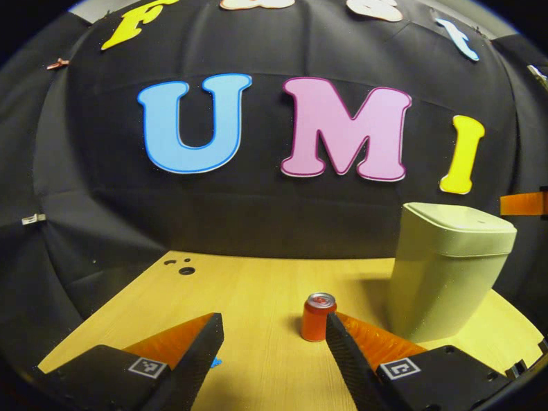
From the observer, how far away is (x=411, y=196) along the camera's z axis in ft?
1.884

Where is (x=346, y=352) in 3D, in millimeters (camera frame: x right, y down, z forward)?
(41, 92, 93)

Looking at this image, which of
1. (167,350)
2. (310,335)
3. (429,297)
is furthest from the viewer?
(310,335)

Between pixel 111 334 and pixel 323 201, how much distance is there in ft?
2.202

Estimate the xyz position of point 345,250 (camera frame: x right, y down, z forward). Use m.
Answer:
(0.229, 0.161, 0.669)

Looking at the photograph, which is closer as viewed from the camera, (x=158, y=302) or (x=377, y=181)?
(x=158, y=302)

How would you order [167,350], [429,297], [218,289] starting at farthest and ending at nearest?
[218,289] → [429,297] → [167,350]

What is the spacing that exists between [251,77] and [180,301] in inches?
26.98

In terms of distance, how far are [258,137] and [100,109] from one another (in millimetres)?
578

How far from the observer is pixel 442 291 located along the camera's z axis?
0.247 meters

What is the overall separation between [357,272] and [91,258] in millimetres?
954

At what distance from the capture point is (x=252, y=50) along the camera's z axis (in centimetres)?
46.9

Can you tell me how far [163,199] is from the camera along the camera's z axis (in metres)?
0.642

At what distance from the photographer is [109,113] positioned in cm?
52.1

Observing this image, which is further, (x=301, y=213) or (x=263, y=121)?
(x=301, y=213)

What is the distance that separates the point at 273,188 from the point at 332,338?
1.699ft

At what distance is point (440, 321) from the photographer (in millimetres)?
262

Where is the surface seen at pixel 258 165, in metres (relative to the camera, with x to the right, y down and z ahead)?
(-0.041, -0.124, 0.592)

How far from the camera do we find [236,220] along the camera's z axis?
661 mm

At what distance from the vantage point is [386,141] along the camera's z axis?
1.729 feet

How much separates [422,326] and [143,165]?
838mm

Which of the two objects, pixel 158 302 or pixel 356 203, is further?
pixel 356 203

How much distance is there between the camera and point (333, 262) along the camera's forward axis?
0.704 m
